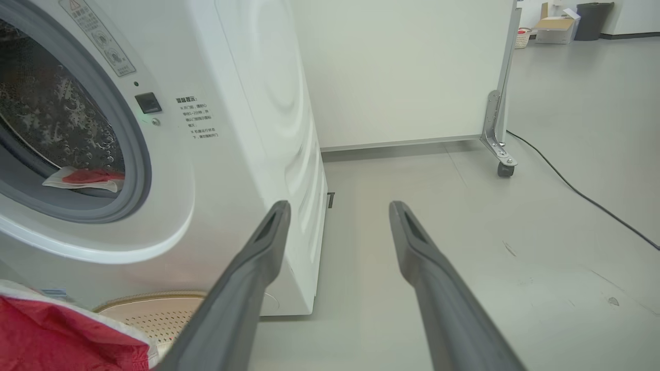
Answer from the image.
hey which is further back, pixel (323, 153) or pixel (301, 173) pixel (323, 153)
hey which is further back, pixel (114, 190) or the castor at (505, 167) castor at (505, 167)
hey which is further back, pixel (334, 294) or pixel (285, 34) pixel (334, 294)
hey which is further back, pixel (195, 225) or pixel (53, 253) pixel (53, 253)
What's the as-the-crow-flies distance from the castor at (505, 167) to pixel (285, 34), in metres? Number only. 0.658
